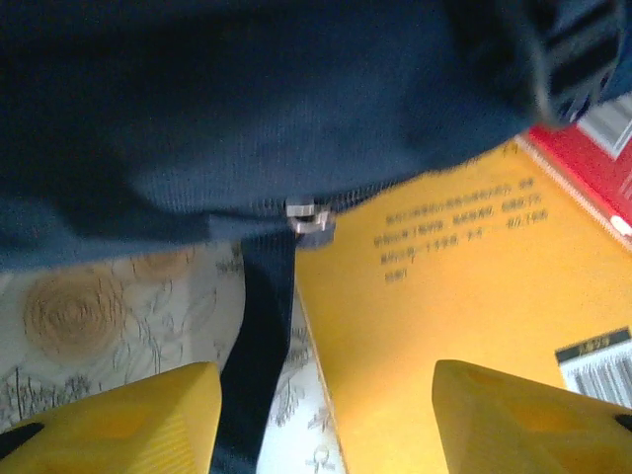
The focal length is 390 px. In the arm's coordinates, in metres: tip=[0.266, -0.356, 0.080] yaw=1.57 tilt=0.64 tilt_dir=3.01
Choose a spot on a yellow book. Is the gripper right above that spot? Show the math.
Yellow book: at (444, 286)
Where the gripper would land: (314, 356)
Offset right in the picture ≈ 0.050 m
Offset up in the picture ≈ 0.024 m
Picture right, in the arm's axes = (cos(yaw), sin(yaw)) = (cos(1.57), sin(1.57)) = (0.001, 1.000)
Picture up, in the arm's axes = (-sin(yaw), cos(yaw)) = (-1.000, 0.001)
Move = offset right * picture right + offset up * picture up = 0.050 * (0.001, 1.000) + 0.024 * (-1.000, 0.001) = (-0.024, 0.050) m
Target = tip + move = (0.266, -0.356) + (-0.024, 0.050) = (0.242, -0.306) m
Length of the move = sqrt((-0.024)^2 + 0.050^2) = 0.055 m
Lined up (within 0.02 m)? 0.055 >= 0.02, so no
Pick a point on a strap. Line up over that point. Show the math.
Strap: at (259, 325)
Where the gripper would land: (314, 356)
Offset right in the picture ≈ -0.021 m
Offset up in the picture ≈ 0.011 m
Picture right, in the arm's axes = (cos(yaw), sin(yaw)) = (cos(1.57), sin(1.57)) = (0.001, 1.000)
Picture up, in the arm's axes = (-sin(yaw), cos(yaw)) = (-1.000, 0.001)
Move = offset right * picture right + offset up * picture up = -0.021 * (0.001, 1.000) + 0.011 * (-1.000, 0.001) = (-0.011, -0.021) m
Target = tip + move = (0.266, -0.356) + (-0.011, -0.021) = (0.255, -0.377) m
Length of the move = sqrt((-0.011)^2 + (-0.021)^2) = 0.024 m
Already lined up (within 0.02 m)? 0.024 >= 0.02, so no
